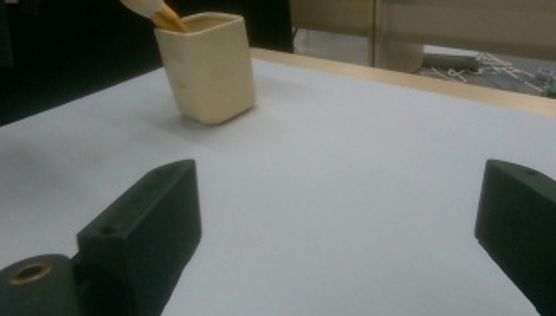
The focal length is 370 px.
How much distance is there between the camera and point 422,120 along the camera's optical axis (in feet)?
1.282

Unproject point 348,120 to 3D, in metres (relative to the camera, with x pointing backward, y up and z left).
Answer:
(-0.408, 0.043, -0.080)

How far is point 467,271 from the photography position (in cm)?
22.7

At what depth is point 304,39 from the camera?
8.314 feet

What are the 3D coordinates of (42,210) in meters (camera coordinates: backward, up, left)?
(-0.330, -0.046, 0.203)

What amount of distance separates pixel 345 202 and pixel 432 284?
94 mm

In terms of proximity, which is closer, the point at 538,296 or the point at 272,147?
the point at 538,296

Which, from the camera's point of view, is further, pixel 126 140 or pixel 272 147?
pixel 126 140

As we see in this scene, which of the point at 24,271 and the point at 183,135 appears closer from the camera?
the point at 24,271

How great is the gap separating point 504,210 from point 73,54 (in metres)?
0.755

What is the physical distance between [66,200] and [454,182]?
34.1 centimetres

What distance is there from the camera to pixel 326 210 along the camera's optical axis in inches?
11.41

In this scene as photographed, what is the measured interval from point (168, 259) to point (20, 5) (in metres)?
0.357

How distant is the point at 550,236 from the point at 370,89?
1.352 ft

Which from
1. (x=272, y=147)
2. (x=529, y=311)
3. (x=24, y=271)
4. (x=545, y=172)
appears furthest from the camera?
(x=272, y=147)

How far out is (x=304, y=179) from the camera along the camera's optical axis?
0.328 metres

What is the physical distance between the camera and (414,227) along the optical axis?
0.264 m

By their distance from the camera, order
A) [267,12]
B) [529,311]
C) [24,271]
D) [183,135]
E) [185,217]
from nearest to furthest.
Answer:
[24,271] < [185,217] < [529,311] < [183,135] < [267,12]

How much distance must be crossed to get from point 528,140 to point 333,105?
210 mm

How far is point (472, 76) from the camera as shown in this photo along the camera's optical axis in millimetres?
1923

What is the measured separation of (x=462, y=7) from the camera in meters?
1.393

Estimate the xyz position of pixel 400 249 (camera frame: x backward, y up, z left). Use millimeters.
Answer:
(-249, -64, -86)

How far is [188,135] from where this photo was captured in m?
0.417
